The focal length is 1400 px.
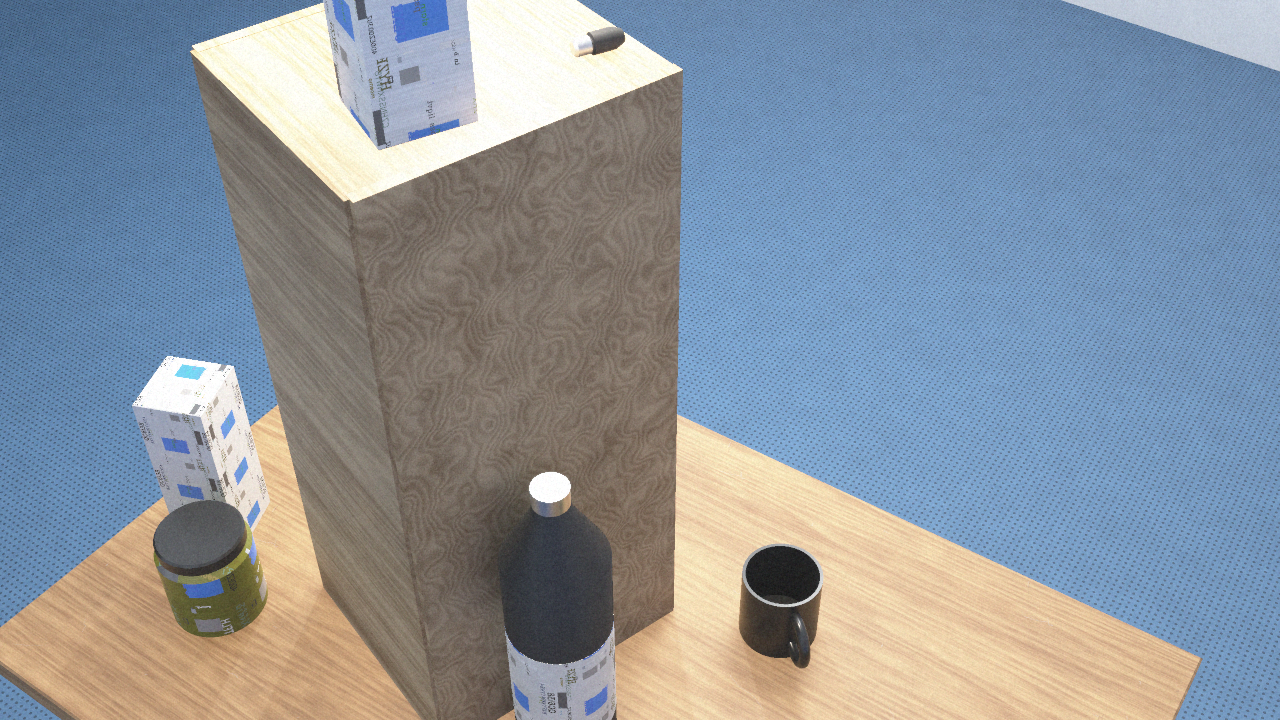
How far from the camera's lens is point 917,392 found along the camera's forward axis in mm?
2453

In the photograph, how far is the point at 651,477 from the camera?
3.869 ft

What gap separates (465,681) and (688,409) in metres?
1.28

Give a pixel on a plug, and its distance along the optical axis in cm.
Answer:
[597,41], 94.0 cm

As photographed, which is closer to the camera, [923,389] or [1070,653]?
[1070,653]

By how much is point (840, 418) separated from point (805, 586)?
1121mm

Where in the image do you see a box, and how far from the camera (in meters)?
(201, 437), 1.274 meters

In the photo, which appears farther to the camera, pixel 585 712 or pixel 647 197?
pixel 585 712

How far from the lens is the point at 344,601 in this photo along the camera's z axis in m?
1.30

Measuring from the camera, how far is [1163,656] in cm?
128.4

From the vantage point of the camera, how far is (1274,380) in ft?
8.11

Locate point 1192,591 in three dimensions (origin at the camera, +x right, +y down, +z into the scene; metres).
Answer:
(0.838, 0.351, 2.125)

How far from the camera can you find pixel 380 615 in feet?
3.94

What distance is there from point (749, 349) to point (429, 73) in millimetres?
1726

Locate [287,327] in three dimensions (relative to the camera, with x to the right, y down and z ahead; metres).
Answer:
(-0.265, -0.024, 1.053)

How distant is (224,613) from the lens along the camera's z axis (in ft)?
4.20

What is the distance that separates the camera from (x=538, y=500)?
1.01 meters

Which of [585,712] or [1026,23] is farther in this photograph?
[1026,23]

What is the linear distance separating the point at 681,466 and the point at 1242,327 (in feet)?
5.08
